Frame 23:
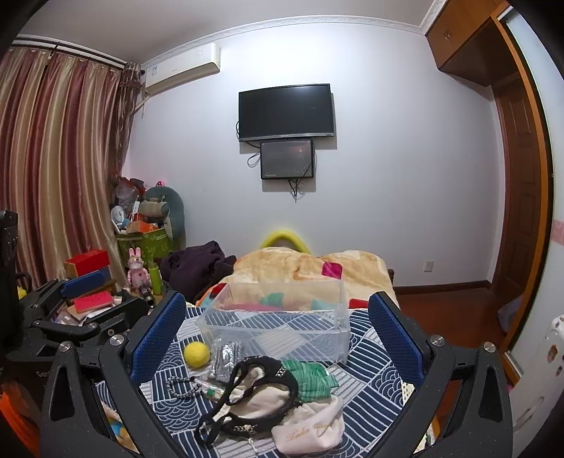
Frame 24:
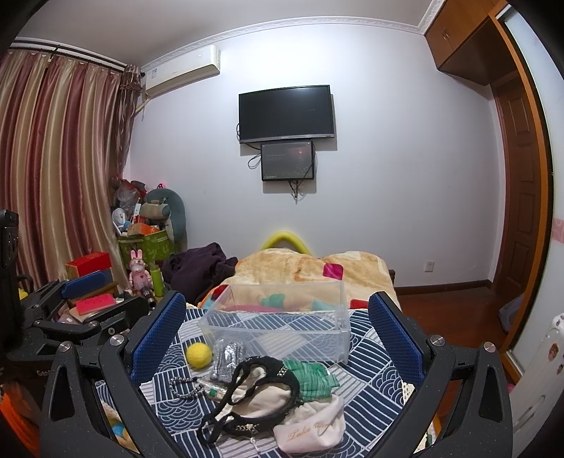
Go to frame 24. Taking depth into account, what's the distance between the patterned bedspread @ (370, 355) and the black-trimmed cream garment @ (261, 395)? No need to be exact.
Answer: Approx. 0.19m.
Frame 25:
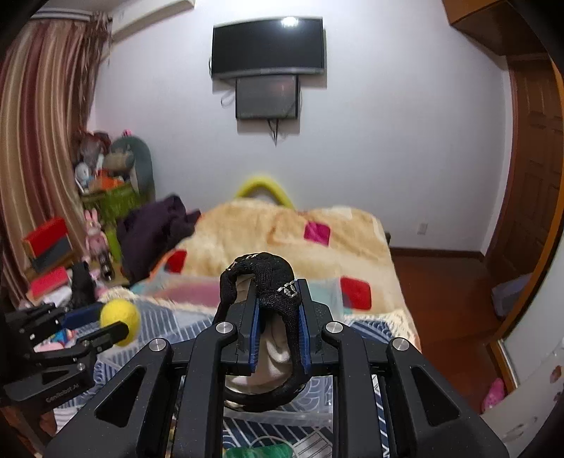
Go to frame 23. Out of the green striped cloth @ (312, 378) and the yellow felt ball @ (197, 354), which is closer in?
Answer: The green striped cloth.
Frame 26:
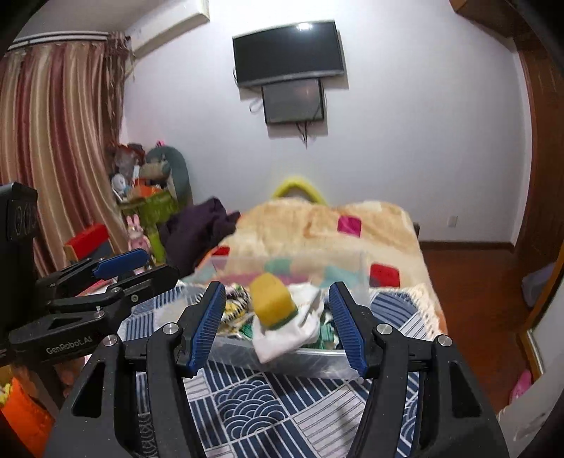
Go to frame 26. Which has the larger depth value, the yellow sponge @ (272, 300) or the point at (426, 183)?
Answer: The point at (426, 183).
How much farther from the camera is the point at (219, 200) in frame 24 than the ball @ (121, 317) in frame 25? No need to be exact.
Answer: 1.65m.
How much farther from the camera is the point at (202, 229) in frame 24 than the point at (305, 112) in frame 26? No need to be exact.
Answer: 0.66m.
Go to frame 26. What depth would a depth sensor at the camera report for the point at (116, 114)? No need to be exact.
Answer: Approx. 1.49m.
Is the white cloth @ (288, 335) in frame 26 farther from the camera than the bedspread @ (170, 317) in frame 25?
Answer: No.
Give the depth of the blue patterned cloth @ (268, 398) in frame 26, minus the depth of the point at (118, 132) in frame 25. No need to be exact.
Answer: -1.21m.
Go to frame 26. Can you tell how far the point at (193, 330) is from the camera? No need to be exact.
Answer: Approx. 0.08m.
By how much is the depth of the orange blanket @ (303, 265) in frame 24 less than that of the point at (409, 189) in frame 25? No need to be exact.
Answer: 0.42m.
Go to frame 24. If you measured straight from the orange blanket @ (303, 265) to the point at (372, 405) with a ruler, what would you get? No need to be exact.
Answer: Approx. 0.73m.
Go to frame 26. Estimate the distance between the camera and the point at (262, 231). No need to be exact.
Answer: Approx. 0.80m.
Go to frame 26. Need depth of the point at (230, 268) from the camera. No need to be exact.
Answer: Approx. 0.37m.
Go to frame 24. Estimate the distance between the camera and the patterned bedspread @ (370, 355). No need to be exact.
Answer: Approx. 0.29m.
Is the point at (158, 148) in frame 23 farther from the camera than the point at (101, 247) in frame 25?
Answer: Yes.
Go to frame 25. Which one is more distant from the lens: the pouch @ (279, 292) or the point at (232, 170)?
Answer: The point at (232, 170).
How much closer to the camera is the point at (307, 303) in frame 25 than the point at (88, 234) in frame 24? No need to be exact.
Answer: 1.26m.
